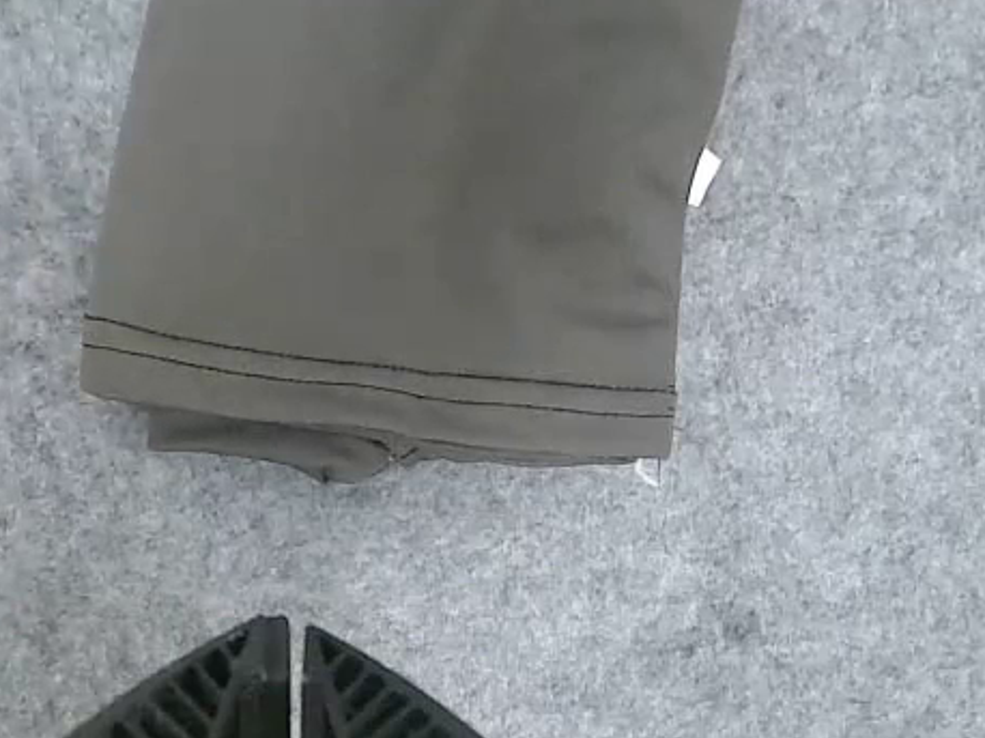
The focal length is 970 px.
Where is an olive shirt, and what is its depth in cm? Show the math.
Location: (403, 186)
Edge pixels: (104, 226), (682, 226)
Apparent size = 682 - 104 = 578 px
Physical size: about 14.8 cm
Depth = focal length * physical size / apparent size = 970 * 14.8 / 578 = 24.8 cm
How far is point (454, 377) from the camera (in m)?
0.256
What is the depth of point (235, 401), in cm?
24.3
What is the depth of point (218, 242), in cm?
24.5
